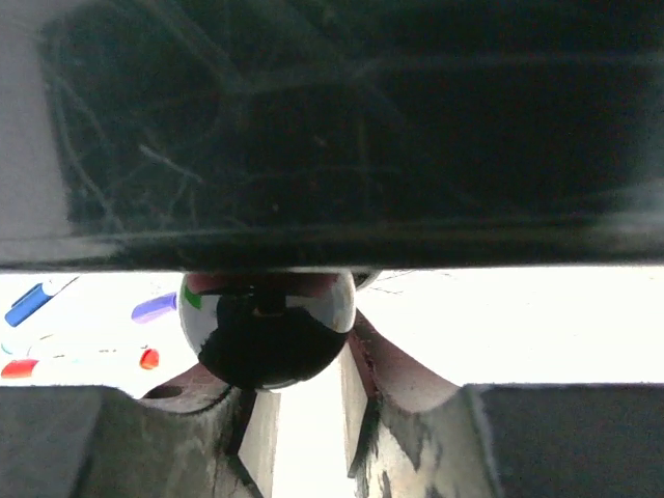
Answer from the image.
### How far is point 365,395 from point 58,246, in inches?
About 2.0 inches.

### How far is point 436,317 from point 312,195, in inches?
About 7.3 inches.

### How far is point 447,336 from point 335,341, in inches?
About 6.1 inches.

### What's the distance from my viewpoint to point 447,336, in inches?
Approximately 9.0 inches.

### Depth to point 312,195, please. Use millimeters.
Close to 55 millimeters.

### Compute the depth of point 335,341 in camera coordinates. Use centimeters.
It's 8.8 centimeters away.

